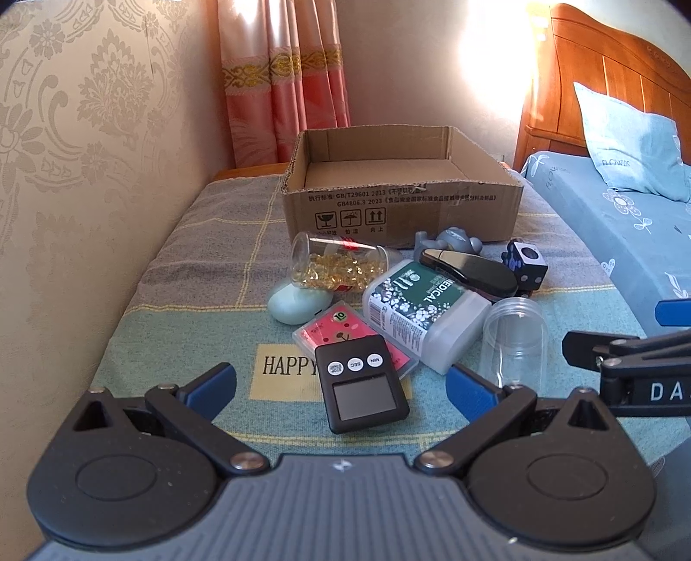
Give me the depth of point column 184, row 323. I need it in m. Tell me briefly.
Roughly 0.278m.

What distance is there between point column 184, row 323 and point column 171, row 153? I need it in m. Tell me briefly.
Around 0.293m, point to point.

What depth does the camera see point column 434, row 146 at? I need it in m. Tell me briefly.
0.490m, roughly.

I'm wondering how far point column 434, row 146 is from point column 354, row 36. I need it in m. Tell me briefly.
It comes to 0.733m.

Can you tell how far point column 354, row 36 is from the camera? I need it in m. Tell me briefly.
Its depth is about 0.850m.

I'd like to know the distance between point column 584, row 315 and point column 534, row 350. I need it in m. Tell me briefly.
Looks like 0.087m.

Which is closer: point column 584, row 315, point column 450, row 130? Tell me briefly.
Point column 584, row 315, it seems.

